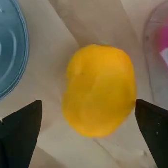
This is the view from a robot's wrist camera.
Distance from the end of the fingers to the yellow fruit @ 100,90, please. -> 0.7 inches.
